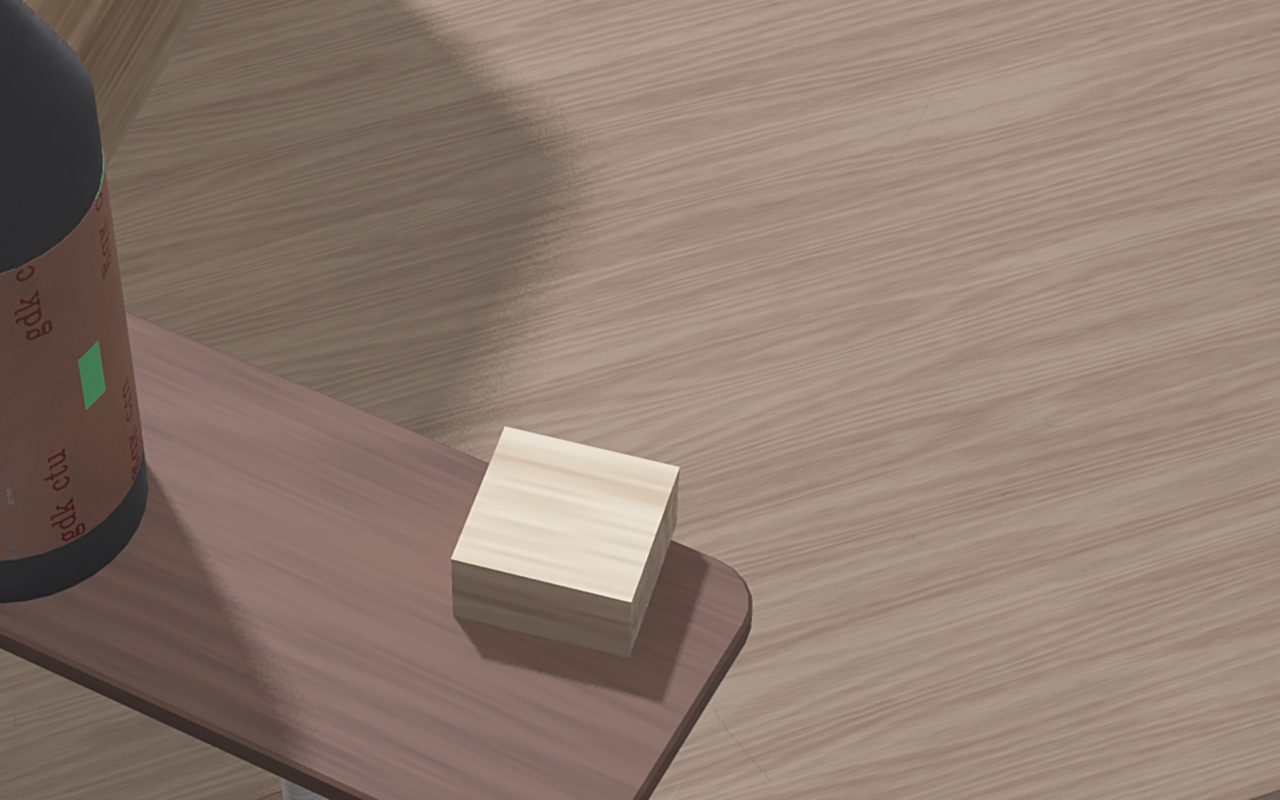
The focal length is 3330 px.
What depth would a depth sensor at the camera report for the block seen at (565, 541)? No need to be exact. Spell it out.
Answer: seventy-one centimetres
How much is the distance from the block seen at (565, 541) to the surface at (645, 771)? No need to be exact. Spell it out.
Answer: five centimetres
What's the distance from my viewpoint to the surface at (71, 489)? No need to be exact. Spell it out.
Answer: seventy centimetres
Which is closest to the camera between the surface at (645, 771) and the surface at (583, 26)?
Answer: the surface at (645, 771)
Give me the range from the camera to the surface at (270, 787). No need to be exact. Spell it out.
Answer: eighty-six centimetres
